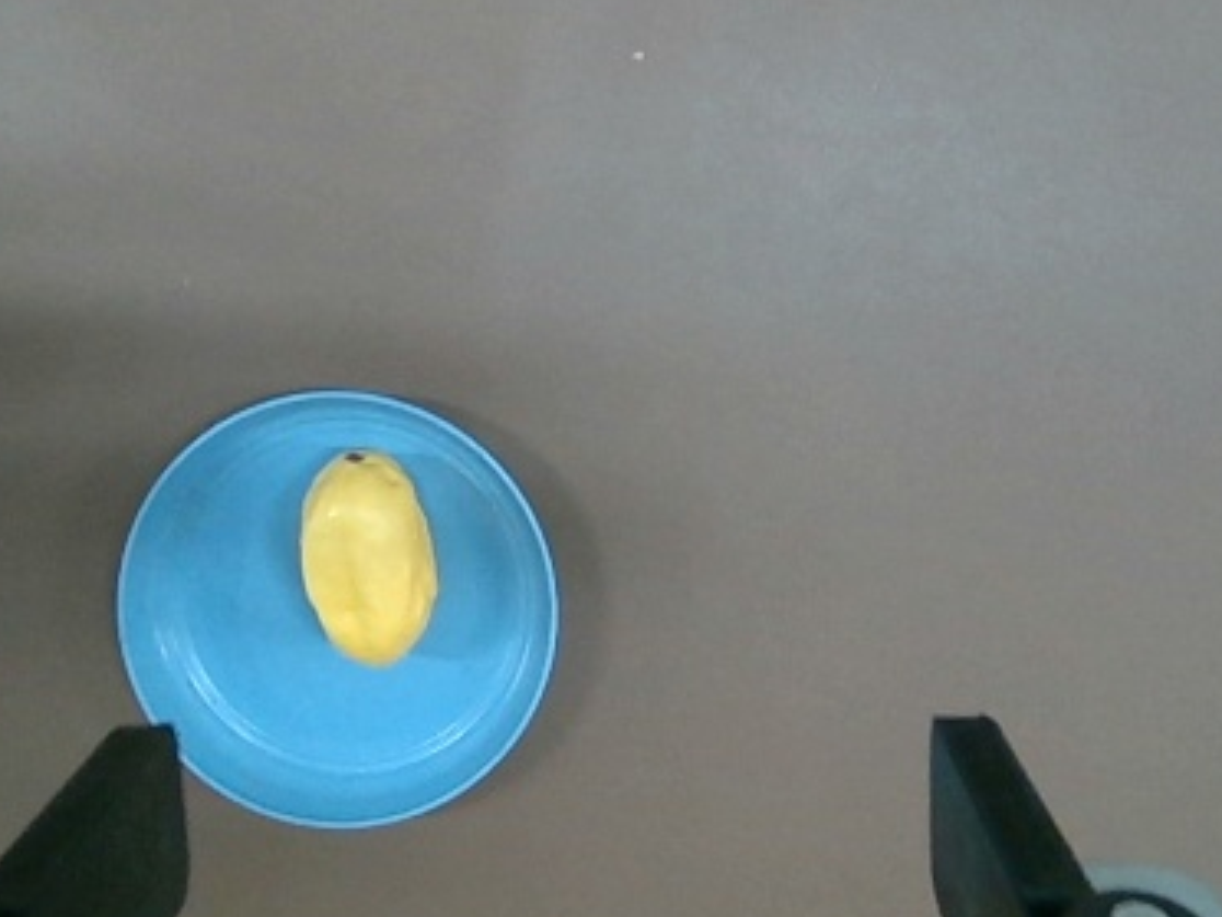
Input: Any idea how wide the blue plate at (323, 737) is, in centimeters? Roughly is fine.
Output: 20 centimeters
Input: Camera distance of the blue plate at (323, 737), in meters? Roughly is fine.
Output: 0.58 meters
